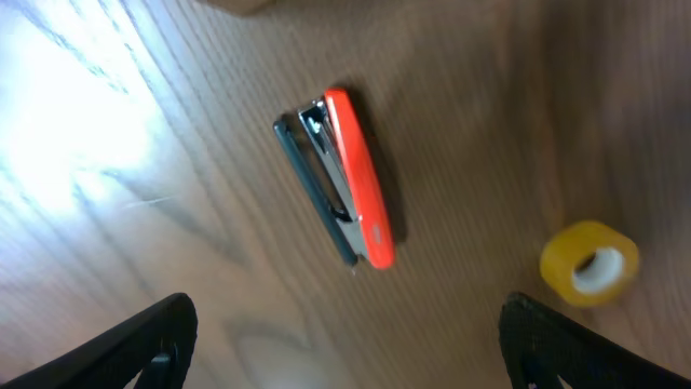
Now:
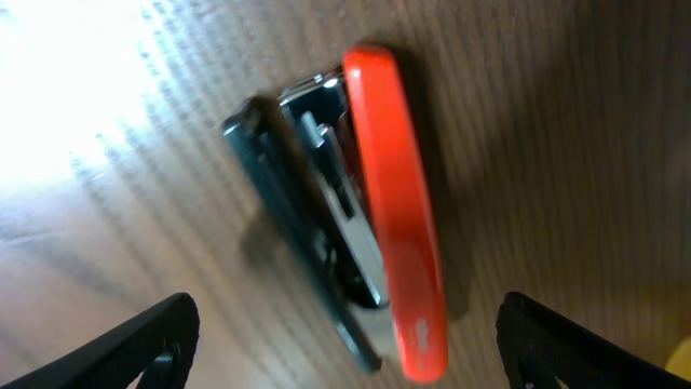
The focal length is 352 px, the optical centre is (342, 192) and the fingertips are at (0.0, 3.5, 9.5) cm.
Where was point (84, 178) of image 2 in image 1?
[193, 162]
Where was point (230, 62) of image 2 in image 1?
[269, 96]
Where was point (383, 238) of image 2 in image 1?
[350, 179]
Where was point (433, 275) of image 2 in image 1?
[379, 199]
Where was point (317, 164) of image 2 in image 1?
[317, 141]
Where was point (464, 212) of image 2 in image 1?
[396, 172]
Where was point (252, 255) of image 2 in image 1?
[281, 203]
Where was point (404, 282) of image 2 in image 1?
[364, 203]
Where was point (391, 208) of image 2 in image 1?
[352, 162]
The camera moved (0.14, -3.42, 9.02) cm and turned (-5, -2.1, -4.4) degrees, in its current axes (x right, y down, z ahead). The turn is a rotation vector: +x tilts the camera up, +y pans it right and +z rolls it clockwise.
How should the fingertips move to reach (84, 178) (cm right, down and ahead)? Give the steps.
In image 1: (193, 162)
Lens distortion: small
Corrected for the turn = (193, 162) rotated by (5, 2.1, 4.4) degrees = (210, 121)
Parallax in x = 210 - 84 = 126 px
Pixels from centre = 210 - 342 = -132 px
Depth = (focal length · move right - pixels from centre · move ahead) / parallax = (352 · 0.14 - (-132) · 9.02) / 126 = (49.28 - (-1190.64)) / 126 = 1239.92 / 126 = 9.8 cm
Right of the camera = (x - centre x) · depth / focal length = (84 - 342) · 9.8 / 352 = -7.2 cm
Down from the camera = (y - centre y) · depth / focal length = (178 - 192) · 9.8 / 352 = -0.4 cm
From the fingertips = (right, down, depth) - fingertips = (-7.2, -0.4, 9.8) - (0.0, 3.5, 9.5) = (-7.2, -3.9, 0.3) cm
Is that point where the fingertips would close? no
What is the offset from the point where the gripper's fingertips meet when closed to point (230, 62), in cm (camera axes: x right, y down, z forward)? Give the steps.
In image 1: (269, 96)
Lens distortion: small
Corrected for the turn = (269, 96) rotated by (5, 2.1, 4.4) degrees = (289, 58)
Parallax in x = 289 - 230 = 59 px
Pixels from centre = 289 - 342 = -53 px
Depth = (focal length · move right - pixels from centre · move ahead) / parallax = (352 · 0.14 - (-53) · 9.02) / 59 = (49.28 - (-478.06)) / 59 = 527.34 / 59 = 8.9 cm
Right of the camera = (x - centre x) · depth / focal length = (230 - 342) · 8.9 / 352 = -2.8 cm
Down from the camera = (y - centre y) · depth / focal length = (62 - 192) · 8.9 / 352 = -3.3 cm
From the fingertips = (right, down, depth) - fingertips = (-2.8, -3.3, 8.9) - (0.0, 3.5, 9.5) = (-2.8, -6.8, -0.6) cm
Is that point where the fingertips would close? no
